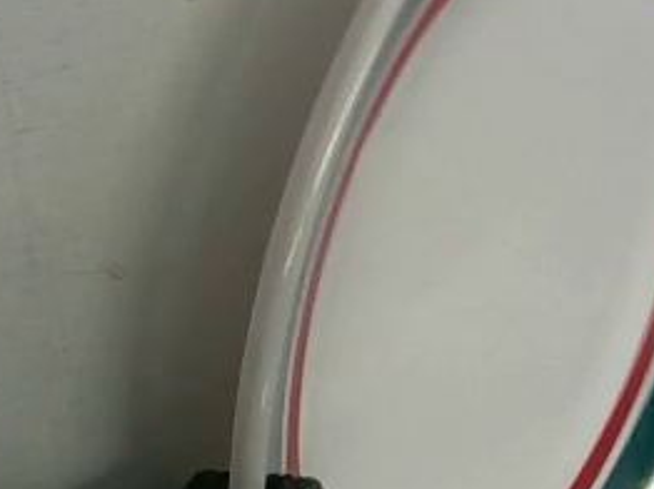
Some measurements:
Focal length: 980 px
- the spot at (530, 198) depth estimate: 7.8 in
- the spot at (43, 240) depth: 4.5 in
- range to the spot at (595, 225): 8.8 in
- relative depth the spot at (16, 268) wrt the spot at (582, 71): -3.5 in
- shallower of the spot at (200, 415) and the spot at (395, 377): the spot at (200, 415)
